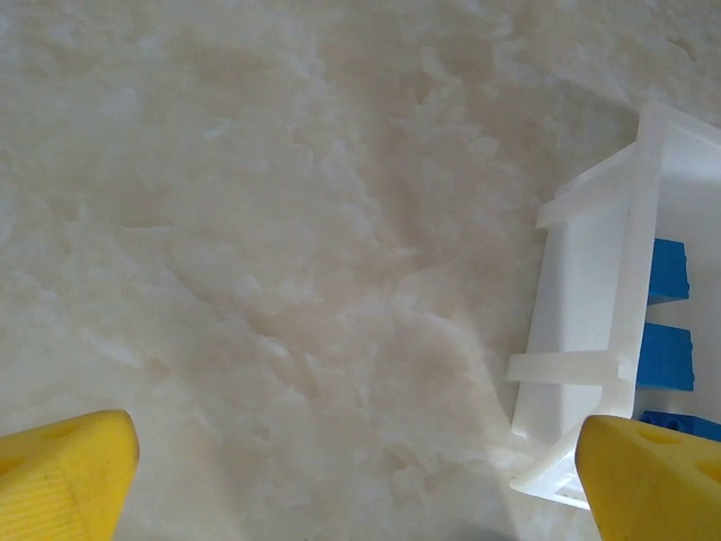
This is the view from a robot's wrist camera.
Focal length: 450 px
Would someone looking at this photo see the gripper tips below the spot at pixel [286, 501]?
no

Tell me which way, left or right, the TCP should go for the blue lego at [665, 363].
right

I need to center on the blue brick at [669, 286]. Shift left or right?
right

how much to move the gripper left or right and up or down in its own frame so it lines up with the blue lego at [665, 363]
right: 15.7cm, then down: 6.7cm

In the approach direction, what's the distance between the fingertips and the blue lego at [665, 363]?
11.2cm

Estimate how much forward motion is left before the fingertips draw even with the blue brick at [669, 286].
13.9cm

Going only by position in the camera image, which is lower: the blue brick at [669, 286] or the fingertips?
the fingertips

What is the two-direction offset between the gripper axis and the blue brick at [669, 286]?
right: 16.6cm, then down: 3.6cm

